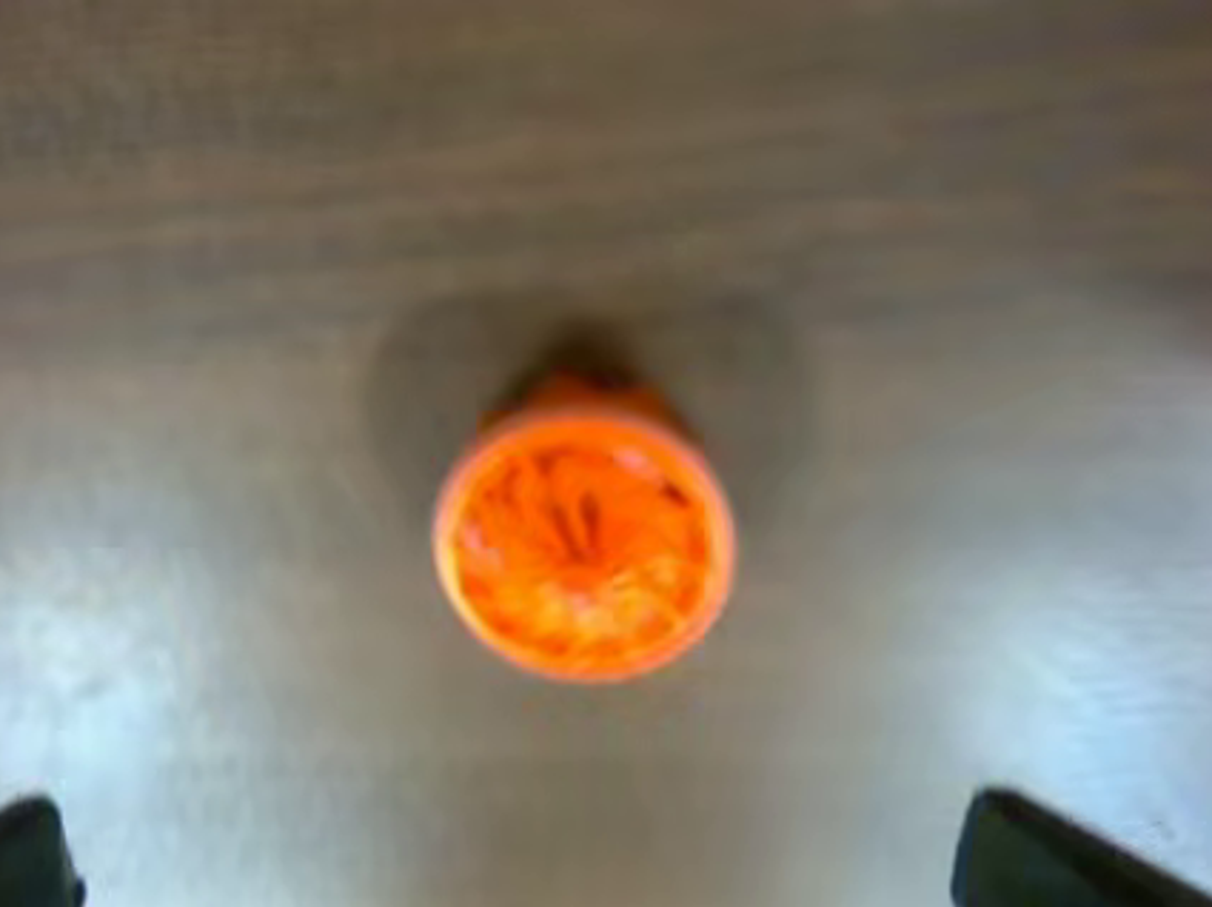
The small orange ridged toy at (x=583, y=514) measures 5.2 centimetres across.
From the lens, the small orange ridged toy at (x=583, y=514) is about 15.8 centimetres away.
